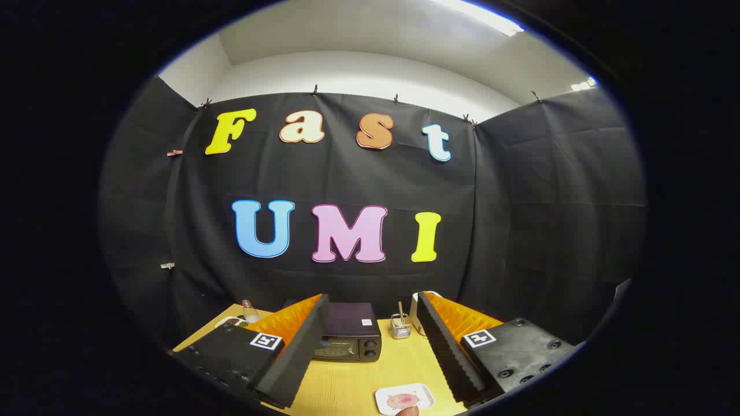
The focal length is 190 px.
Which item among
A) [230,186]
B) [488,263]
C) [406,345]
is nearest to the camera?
[406,345]

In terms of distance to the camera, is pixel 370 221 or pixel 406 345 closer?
pixel 406 345

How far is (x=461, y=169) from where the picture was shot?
1.017m

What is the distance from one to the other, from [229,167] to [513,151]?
1600mm

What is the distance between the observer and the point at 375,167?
0.899 metres

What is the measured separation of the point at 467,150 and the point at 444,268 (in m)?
0.857

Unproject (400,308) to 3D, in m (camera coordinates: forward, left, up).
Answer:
(0.733, -0.116, -0.512)

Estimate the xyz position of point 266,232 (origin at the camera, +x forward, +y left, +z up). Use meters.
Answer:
(0.764, 0.514, -0.117)

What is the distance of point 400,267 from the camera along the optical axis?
0.894 metres

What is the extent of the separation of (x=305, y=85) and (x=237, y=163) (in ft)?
2.377

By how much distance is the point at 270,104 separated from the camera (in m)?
0.787

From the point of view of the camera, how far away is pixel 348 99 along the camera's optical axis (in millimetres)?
891

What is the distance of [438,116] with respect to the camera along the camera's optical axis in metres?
1.017

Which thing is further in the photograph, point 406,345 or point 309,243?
point 309,243

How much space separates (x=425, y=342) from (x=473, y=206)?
89.2 cm

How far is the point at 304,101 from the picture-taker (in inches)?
32.87

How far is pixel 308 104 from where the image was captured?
0.841 metres

